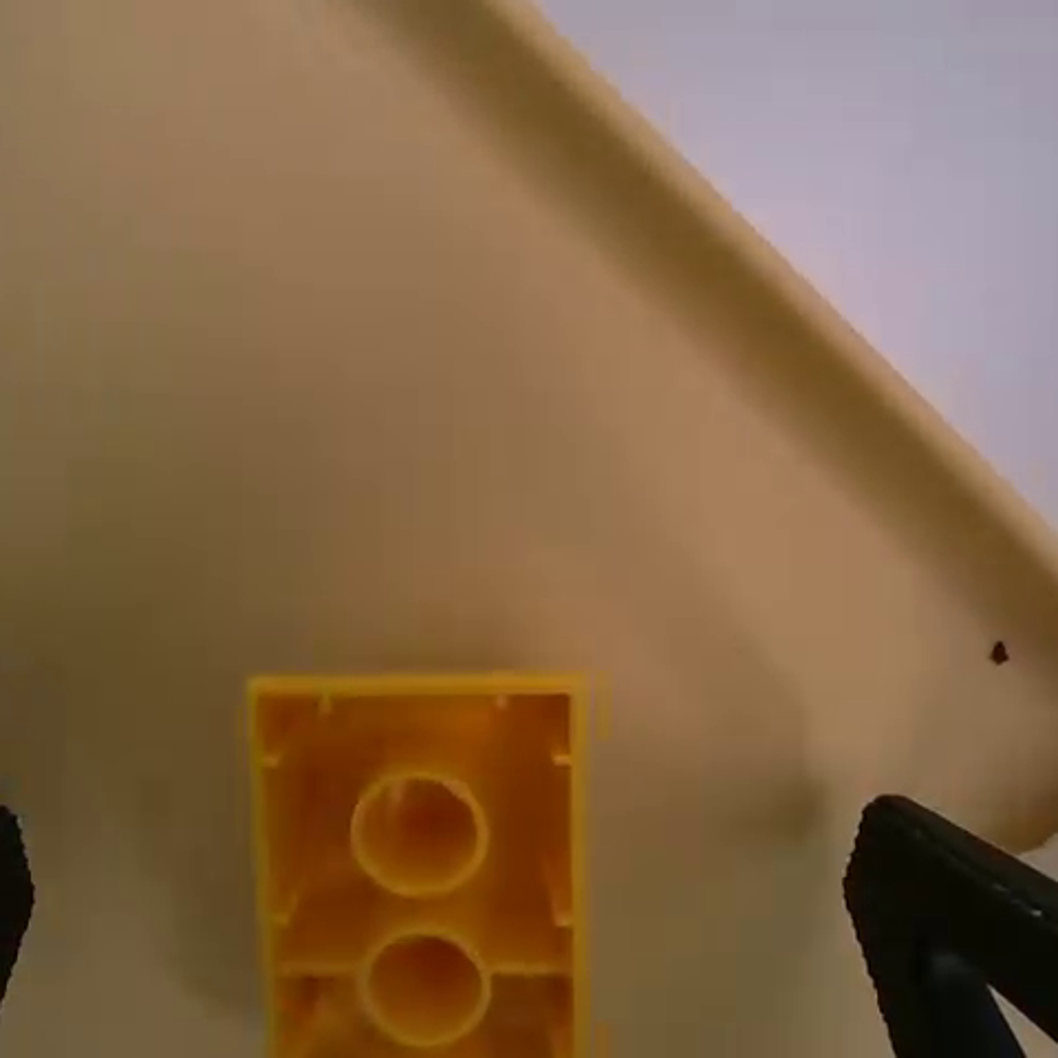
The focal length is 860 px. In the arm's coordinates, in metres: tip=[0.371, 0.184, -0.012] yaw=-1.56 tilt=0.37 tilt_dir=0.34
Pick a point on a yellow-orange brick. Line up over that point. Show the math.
Yellow-orange brick: pixel (419, 862)
Going straight down, the gripper lands at: (442, 849)
Offset right in the picture ≈ -0.002 m
Offset up in the picture ≈ 0.001 m
Picture right, in the arm's axes = (cos(yaw), sin(yaw)) = (cos(-1.56), sin(-1.56)) = (0.011, -1.000)
Picture up, in the arm's axes = (-sin(yaw), cos(yaw)) = (1.000, 0.011)
Move = offset right * picture right + offset up * picture up = -0.002 * (0.011, -1.000) + 0.001 * (1.000, 0.011) = (0.001, 0.002) m
Target = tip + move = (0.371, 0.184) + (0.001, 0.002) = (0.372, 0.186) m
Distance to move = sqrt(0.001^2 + 0.002^2) = 0.002 m
Lined up already (within 0.02 m)? 0.002 < 0.02, so yes
